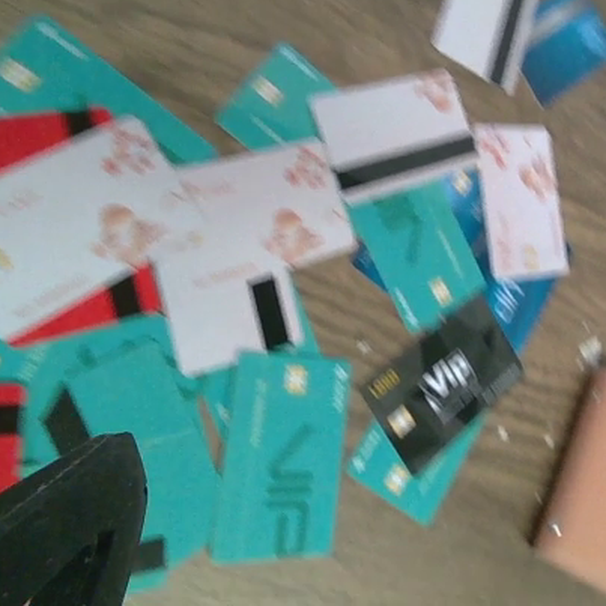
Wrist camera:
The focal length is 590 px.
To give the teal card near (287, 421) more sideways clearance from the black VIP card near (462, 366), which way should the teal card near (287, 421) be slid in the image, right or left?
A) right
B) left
B
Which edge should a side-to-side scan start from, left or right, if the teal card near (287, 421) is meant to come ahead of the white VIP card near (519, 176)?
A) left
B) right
A
